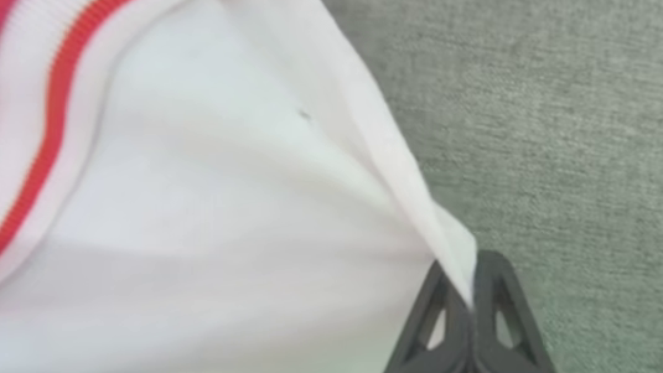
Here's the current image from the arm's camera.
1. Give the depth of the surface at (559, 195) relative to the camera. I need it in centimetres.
I'd say 13.2 cm.
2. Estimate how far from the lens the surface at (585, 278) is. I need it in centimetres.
It's about 12.9 cm away.
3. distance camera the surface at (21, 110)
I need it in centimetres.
The camera is 12.3 cm from the surface at (21, 110).
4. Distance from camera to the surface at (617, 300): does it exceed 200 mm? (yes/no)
no
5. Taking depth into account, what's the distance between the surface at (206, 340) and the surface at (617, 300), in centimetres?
It's about 8.6 cm.
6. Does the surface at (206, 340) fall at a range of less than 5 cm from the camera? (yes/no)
no
